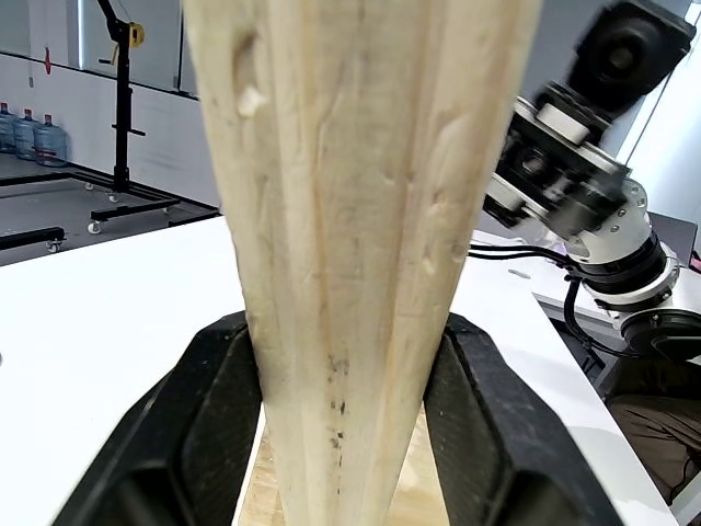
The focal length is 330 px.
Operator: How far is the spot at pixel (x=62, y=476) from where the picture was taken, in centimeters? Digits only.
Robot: 19.5
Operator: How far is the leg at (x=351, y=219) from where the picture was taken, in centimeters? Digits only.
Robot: 5.5
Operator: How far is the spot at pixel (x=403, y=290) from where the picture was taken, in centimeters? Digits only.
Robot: 6.1
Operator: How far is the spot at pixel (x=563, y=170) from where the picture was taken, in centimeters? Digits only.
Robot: 17.2
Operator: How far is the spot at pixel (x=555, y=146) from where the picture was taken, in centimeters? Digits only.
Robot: 16.9
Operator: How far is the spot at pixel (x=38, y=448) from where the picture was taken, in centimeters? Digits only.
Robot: 20.4
